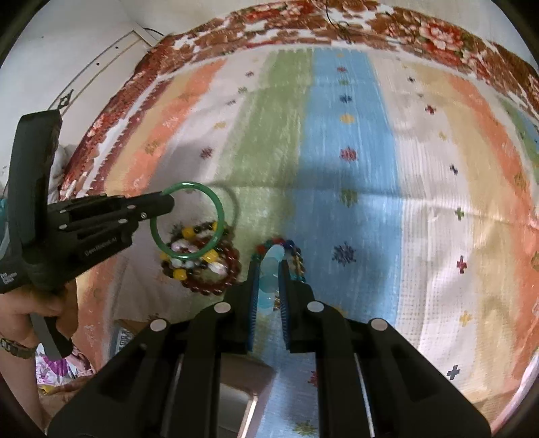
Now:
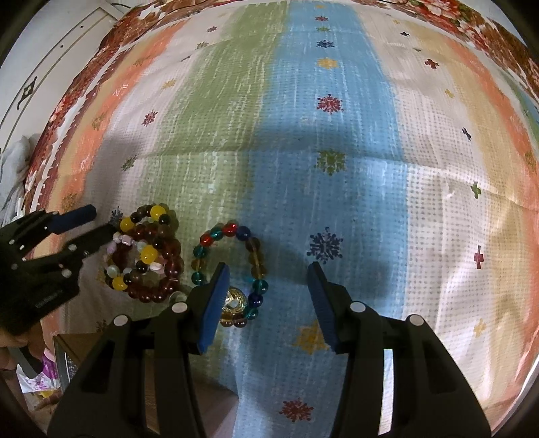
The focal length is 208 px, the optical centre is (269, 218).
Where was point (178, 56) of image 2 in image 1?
[223, 98]
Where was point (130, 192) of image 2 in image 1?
[192, 211]
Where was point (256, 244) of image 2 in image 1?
[298, 252]
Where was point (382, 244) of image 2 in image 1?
[383, 253]
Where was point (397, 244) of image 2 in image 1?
[393, 253]
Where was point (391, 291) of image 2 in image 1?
[389, 285]
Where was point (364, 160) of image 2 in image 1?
[371, 196]
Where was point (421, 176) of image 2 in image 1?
[412, 206]
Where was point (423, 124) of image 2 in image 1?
[417, 166]
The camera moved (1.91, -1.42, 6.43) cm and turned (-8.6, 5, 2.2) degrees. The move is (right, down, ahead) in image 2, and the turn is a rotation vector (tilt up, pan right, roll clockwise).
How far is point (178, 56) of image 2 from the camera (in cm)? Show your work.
In image 1: (223, 98)
Lens distortion: too large to triangulate
Depth by eye ≈ 22.2 cm
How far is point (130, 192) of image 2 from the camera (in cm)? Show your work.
In image 1: (192, 211)
Lens distortion: too large to triangulate
Depth by eye ≈ 16.3 cm
